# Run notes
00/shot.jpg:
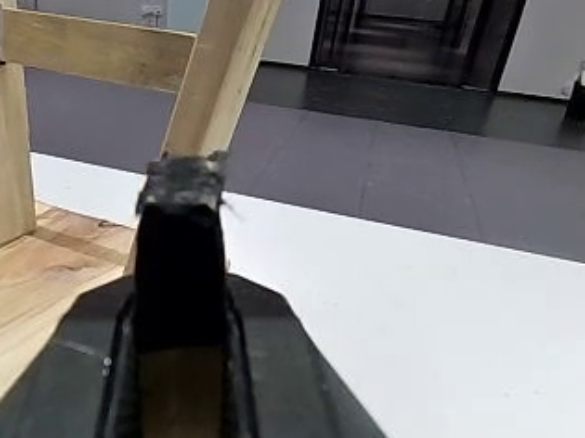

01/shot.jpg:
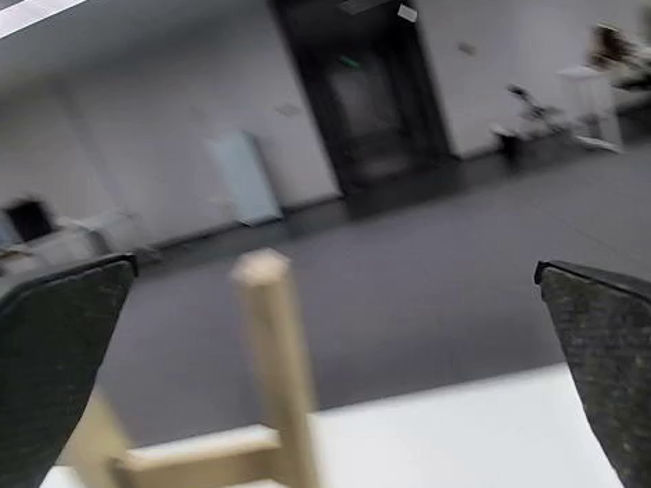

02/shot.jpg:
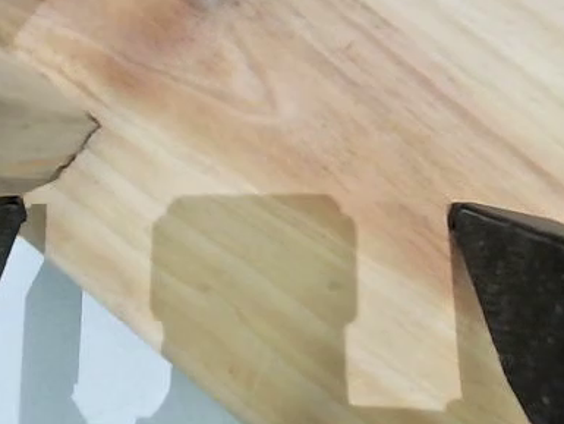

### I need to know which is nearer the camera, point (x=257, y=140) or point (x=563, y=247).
Point (x=563, y=247)

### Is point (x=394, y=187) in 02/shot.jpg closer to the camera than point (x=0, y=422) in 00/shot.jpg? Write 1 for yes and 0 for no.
0

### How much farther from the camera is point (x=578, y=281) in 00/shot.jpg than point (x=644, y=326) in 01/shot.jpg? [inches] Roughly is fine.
13 inches

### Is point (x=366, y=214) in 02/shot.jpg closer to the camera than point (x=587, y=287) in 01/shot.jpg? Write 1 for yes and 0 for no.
0

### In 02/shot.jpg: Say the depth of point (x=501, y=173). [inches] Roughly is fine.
5 inches

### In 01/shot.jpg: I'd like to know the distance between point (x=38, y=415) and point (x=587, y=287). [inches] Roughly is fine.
4 inches

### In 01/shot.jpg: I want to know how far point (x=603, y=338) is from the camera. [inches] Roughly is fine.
3 inches

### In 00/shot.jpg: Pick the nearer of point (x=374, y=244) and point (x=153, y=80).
Point (x=153, y=80)

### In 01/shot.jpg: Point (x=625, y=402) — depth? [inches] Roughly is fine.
3 inches

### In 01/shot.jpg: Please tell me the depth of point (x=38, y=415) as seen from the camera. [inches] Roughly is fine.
3 inches

